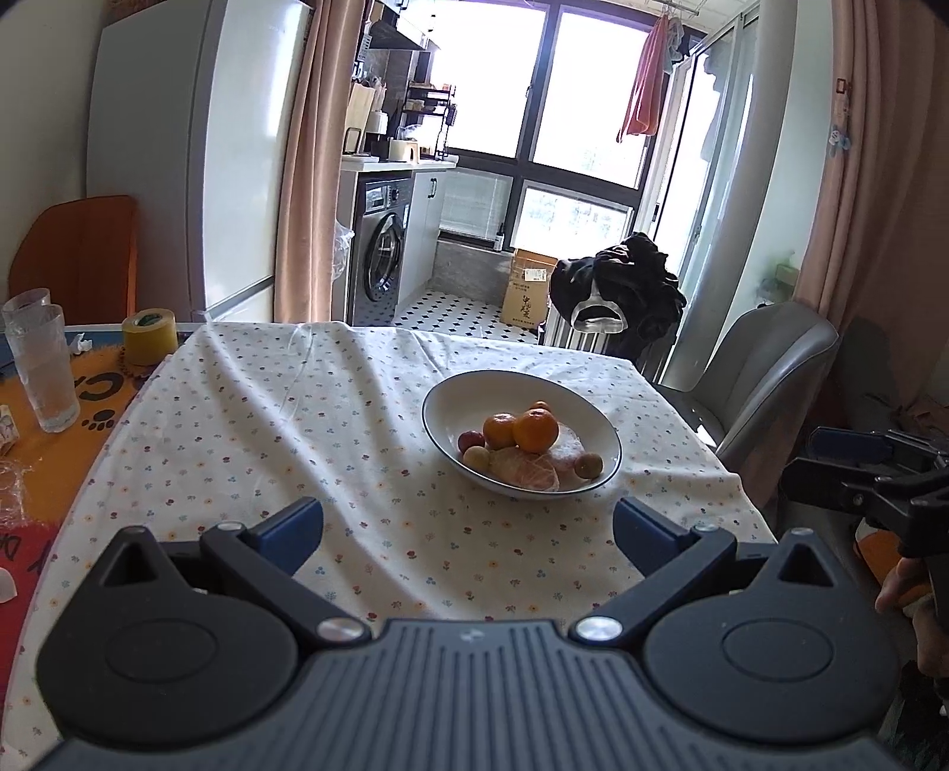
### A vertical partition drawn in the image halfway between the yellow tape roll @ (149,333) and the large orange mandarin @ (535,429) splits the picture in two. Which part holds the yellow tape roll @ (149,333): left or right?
Left

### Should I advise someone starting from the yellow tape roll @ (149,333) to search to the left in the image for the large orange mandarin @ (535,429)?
No

